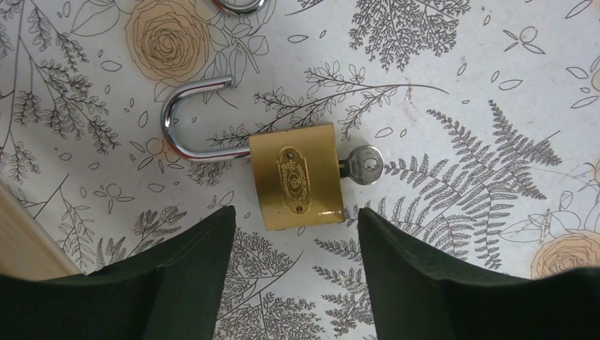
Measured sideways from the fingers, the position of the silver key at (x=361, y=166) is 0.03 m right.
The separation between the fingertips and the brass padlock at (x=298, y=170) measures 0.02 m.
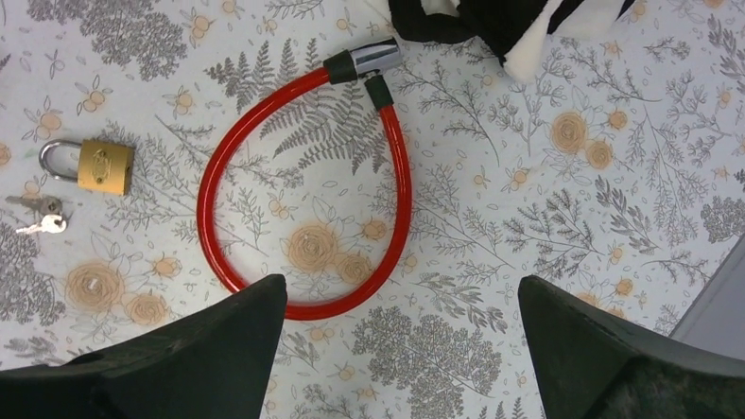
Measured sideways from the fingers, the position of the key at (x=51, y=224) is 0.27 m left.
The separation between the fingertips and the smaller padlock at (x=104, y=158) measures 0.28 m.
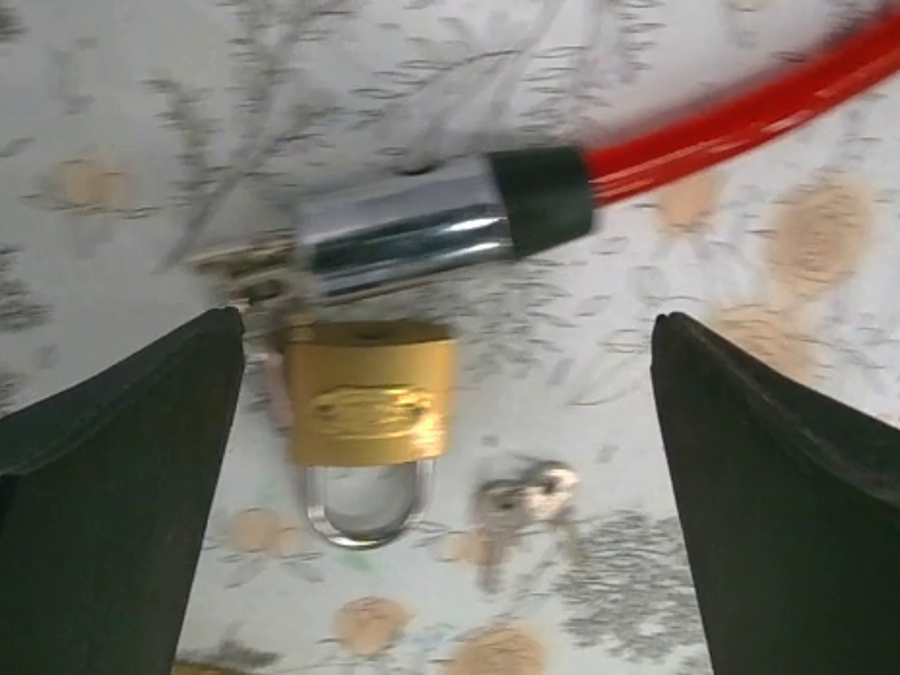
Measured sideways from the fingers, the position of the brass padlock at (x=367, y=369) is 0.02 m left.
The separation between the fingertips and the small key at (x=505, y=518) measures 0.09 m.
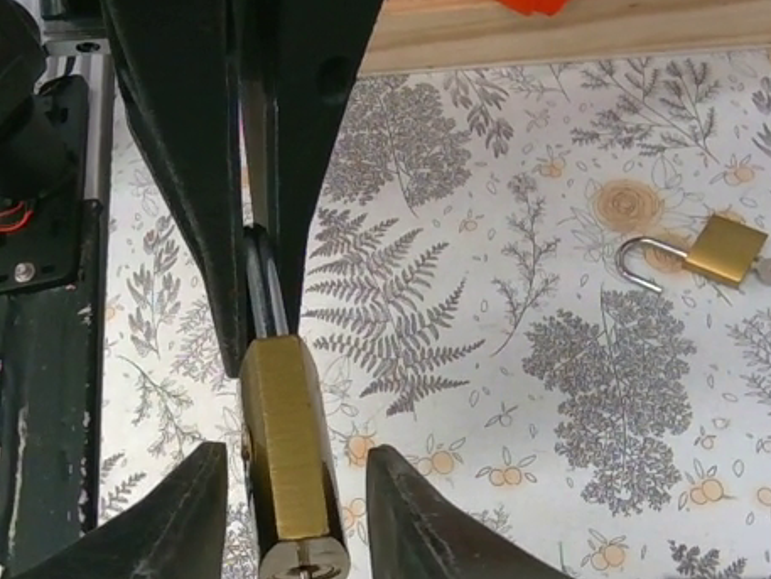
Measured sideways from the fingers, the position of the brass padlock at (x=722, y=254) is 0.23 m right.
